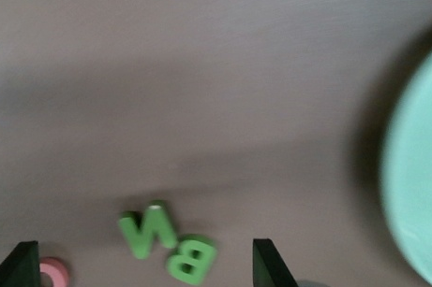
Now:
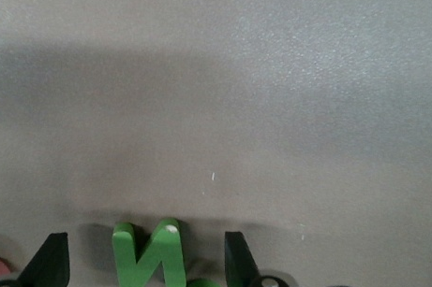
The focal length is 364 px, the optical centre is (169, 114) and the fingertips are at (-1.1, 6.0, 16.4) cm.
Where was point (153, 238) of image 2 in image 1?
[146, 216]
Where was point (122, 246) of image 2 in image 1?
[125, 226]
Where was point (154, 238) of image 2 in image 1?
[147, 215]
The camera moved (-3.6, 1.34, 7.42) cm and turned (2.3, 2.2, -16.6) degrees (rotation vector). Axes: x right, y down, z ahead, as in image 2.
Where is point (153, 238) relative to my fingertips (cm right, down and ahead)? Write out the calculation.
In image 1: (146, 216)
Lens distortion: small
Corrected for the turn = (146, 216) rotated by (-2.3, -2.2, 16.6) degrees = (101, 219)
Disparity in x = 101 - 153 = -52 px
Pixels from centre = 101 - 169 = -68 px
Depth = (focal length * move right - pixels from centre * move ahead) / disparity = (364 * (-3.6) - (-68) * 7.42) / (-52) = (-1310.4 - (-504.56)) / (-52) = -805.84 / (-52) = 15.5 cm
Right of the camera = (x - centre x) * depth / focal length = (153 - 169) * 15.5 / 364 = -0.7 cm
Down from the camera = (y - centre y) * depth / focal length = (238 - 114) * 15.5 / 364 = 5.3 cm
Offset = (right, down, depth) - fingertips = (-0.7, 5.3, 15.5) - (-1.1, 6.0, 16.4) = (0.4, -0.7, -0.9) cm
Between the fingers? yes
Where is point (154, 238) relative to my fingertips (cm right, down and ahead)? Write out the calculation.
In image 1: (147, 215)
Lens distortion: small
Corrected for the turn = (147, 215) rotated by (-2.3, -2.2, 16.6) degrees = (102, 218)
Disparity in x = 102 - 154 = -52 px
Pixels from centre = 102 - 169 = -67 px
Depth = (focal length * move right - pixels from centre * move ahead) / disparity = (364 * (-3.6) - (-67) * 7.42) / (-52) = (-1310.4 - (-497.14)) / (-52) = -813.26 / (-52) = 15.6 cm
Right of the camera = (x - centre x) * depth / focal length = (154 - 169) * 15.6 / 364 = -0.6 cm
Down from the camera = (y - centre y) * depth / focal length = (238 - 114) * 15.6 / 364 = 5.3 cm
Offset = (right, down, depth) - fingertips = (-0.6, 5.3, 15.6) - (-1.1, 6.0, 16.4) = (0.5, -0.7, -0.8) cm
Between the fingers? yes
